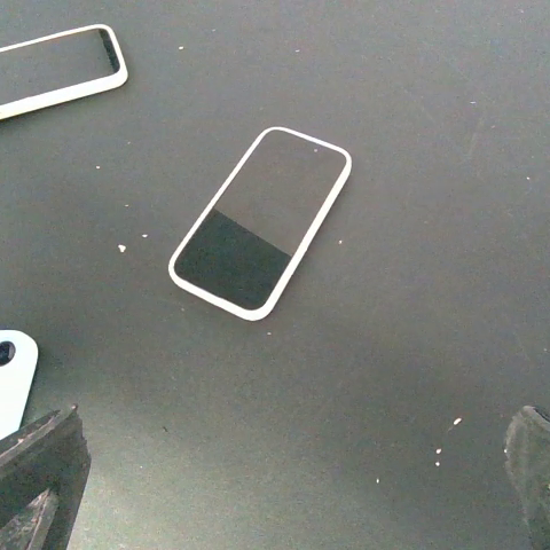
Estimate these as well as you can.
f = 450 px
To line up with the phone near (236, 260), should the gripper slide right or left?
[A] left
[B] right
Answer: [A] left
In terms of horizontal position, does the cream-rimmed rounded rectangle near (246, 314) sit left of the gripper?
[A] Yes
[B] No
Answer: [A] Yes
